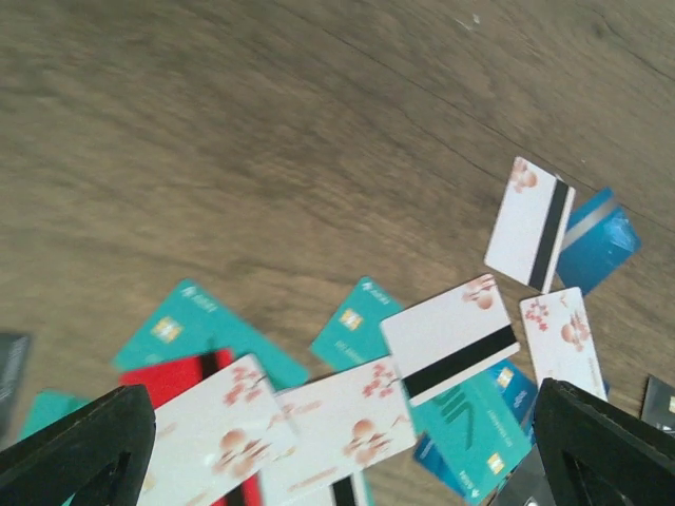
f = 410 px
Which side of the white card @ (456, 334), left or right from the camera's view, is farther from the teal-green card @ (191, 324) for a hand to reach in? right
Were the red card @ (165, 380) and the white card @ (456, 334) swapped, would the camera then see the white card @ (456, 334) to the left or right of the red card @ (165, 380)? left
